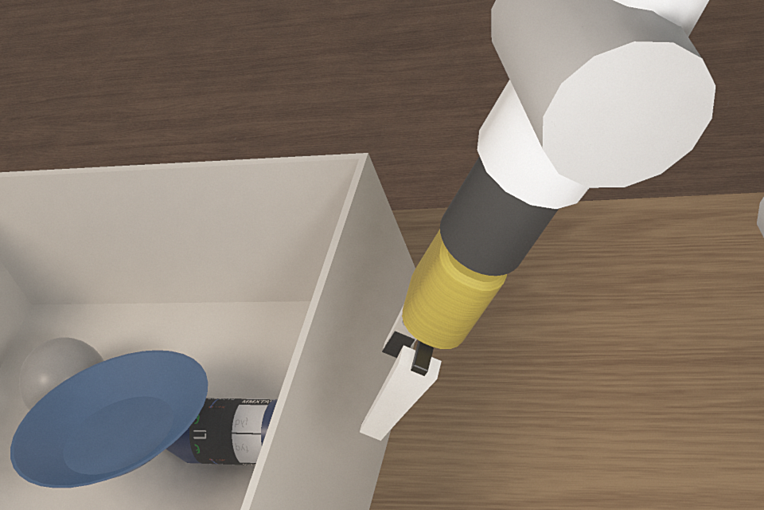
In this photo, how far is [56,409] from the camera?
45.38 inches

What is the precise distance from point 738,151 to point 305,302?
136.1cm

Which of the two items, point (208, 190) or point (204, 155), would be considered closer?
point (208, 190)

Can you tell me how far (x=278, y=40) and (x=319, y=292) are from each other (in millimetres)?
2081

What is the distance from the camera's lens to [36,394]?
1178 mm

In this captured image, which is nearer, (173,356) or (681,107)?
(681,107)

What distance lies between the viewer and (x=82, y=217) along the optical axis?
1227 mm

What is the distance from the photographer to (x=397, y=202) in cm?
257.2

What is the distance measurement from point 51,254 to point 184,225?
0.498 feet

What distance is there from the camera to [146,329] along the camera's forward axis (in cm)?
127.9

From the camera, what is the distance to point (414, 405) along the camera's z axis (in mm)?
1134

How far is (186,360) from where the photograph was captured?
1145 mm

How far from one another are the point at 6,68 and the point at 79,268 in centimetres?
210.7

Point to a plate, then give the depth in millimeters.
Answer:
(109, 419), 1140 millimeters

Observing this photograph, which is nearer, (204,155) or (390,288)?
(390,288)

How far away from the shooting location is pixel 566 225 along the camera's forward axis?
1.22m

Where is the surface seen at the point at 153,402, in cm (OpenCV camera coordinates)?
(-18.2, 11.8, 114.2)

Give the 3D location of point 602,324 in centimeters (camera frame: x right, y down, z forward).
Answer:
(17.5, 5.5, 113.4)
